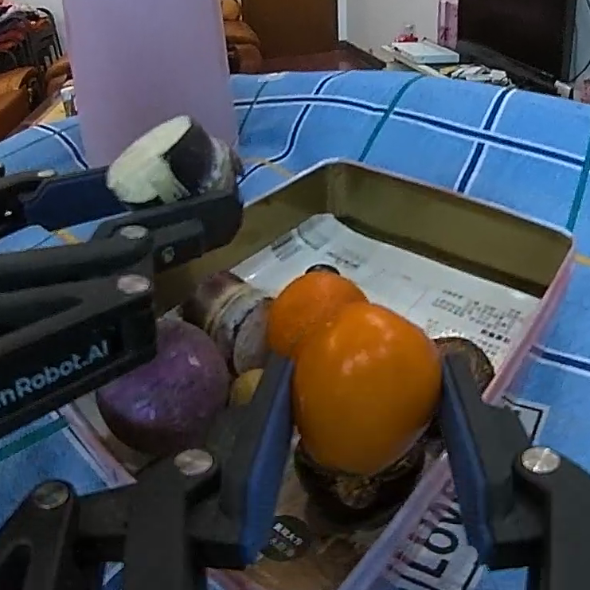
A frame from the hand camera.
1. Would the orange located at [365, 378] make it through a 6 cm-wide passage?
yes
